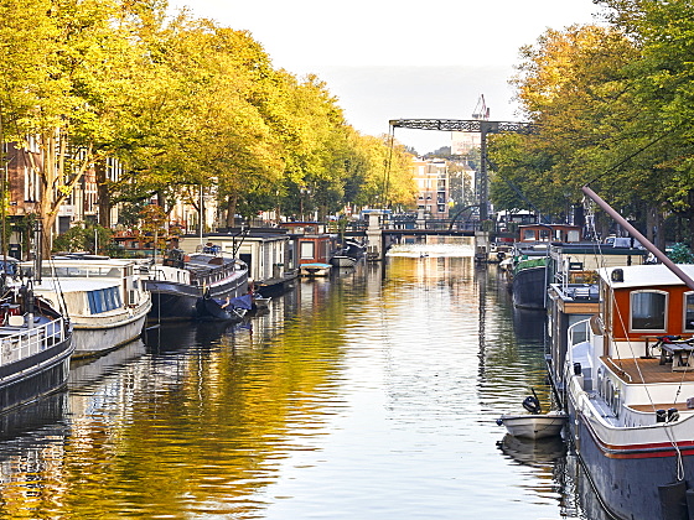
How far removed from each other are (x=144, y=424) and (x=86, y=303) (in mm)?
18400

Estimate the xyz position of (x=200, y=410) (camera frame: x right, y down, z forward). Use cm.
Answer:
(-441, 452, 4968)

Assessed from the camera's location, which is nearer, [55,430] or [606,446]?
[606,446]

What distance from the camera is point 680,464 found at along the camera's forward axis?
27.8m

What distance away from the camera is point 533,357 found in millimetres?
67308

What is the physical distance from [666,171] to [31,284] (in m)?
32.9

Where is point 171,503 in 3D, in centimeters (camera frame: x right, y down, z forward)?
(-366, 509, 3457)

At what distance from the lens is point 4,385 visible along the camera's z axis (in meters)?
45.4

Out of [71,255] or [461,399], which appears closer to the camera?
[461,399]

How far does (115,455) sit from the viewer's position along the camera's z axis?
135 ft

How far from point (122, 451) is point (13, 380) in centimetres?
601

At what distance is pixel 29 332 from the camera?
164 feet

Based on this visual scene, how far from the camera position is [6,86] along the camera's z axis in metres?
70.8

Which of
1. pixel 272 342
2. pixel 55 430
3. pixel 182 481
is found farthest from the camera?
pixel 272 342

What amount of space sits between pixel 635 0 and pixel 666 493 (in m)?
51.7

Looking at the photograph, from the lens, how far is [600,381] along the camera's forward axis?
122ft

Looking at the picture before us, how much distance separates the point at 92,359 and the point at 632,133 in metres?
28.3

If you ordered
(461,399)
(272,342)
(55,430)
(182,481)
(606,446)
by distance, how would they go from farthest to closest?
(272,342)
(461,399)
(55,430)
(182,481)
(606,446)

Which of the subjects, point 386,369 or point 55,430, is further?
point 386,369

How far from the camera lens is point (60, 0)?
78.5m

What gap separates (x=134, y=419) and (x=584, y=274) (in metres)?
34.9

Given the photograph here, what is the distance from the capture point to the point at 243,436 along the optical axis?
4433cm

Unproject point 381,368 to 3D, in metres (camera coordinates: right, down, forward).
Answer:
(1.27, 4.06, 61.99)
